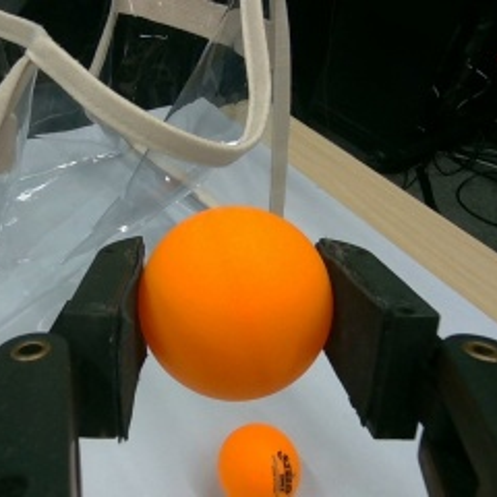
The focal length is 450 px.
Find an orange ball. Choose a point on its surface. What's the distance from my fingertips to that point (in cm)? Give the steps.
Where the fingertips would meet: pixel (229, 274), depth ~ 11.2 cm
Orange ball: pixel (235, 290), depth ~ 7.5 cm
Ahead = object depth - fingertip depth = 7.5 - 11.2 = -3.7 cm
Right of the fingertips ~ -0.2 cm
Down from the fingertips ~ 0.1 cm
Distance = sqrt(ahead**2 + right**2 + down**2) = sqrt((-3.7)**2 + (-0.2)**2 + 0.1**2) = 3.7 cm
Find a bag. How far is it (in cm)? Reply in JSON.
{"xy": [9, 154], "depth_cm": 18.6}
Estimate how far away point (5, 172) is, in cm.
19.0
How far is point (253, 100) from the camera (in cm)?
18.2
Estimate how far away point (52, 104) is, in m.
0.382
